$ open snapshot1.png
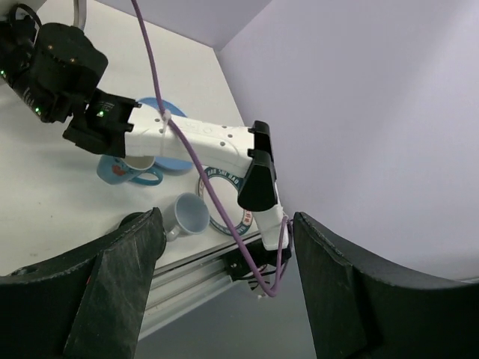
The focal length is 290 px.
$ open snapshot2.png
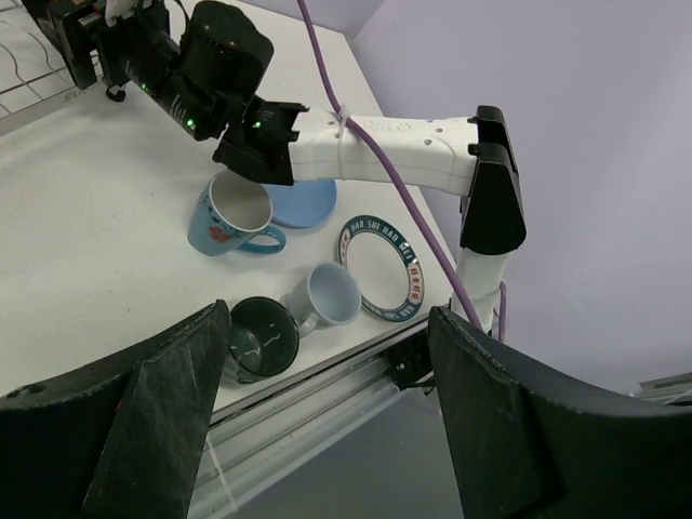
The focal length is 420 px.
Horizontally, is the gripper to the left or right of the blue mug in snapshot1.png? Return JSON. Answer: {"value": "right"}
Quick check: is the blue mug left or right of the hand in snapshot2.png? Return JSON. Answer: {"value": "left"}
